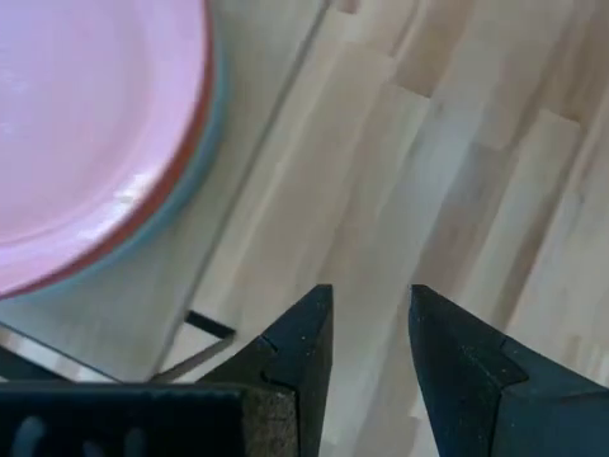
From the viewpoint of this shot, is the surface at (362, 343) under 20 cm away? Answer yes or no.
No
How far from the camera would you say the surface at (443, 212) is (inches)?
13 in
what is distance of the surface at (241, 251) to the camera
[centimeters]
36 cm
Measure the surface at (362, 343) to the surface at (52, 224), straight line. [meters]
0.24 m
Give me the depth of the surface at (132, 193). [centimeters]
16 cm
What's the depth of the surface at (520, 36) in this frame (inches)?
14 in
